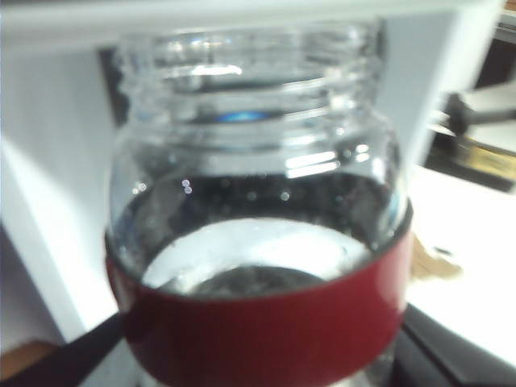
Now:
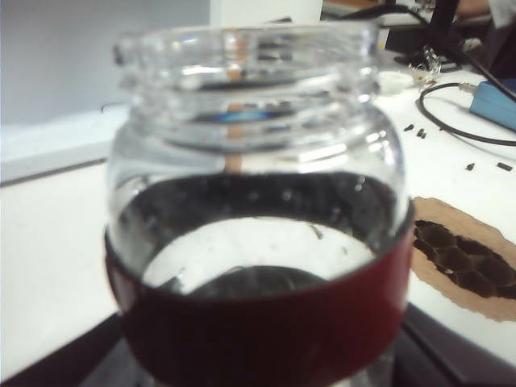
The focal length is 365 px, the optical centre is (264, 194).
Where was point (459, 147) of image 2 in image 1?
out of view
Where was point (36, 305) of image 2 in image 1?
out of view
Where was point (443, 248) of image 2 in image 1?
out of view
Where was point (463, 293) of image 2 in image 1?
out of view
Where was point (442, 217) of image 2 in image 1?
out of view
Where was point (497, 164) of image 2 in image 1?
out of view
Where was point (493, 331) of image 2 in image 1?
out of view
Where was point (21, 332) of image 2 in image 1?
out of view
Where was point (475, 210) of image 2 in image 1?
out of view
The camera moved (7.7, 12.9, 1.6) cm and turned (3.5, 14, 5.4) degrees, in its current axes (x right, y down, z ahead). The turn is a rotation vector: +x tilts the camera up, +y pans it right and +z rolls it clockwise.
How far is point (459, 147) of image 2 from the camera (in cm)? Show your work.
Match in image 1: out of view, so can't triangulate
Estimated depth ≈ 35.0 cm
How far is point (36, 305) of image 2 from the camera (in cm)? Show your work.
Match in image 1: out of view, so can't triangulate
Estimated depth ≈ 18.4 cm
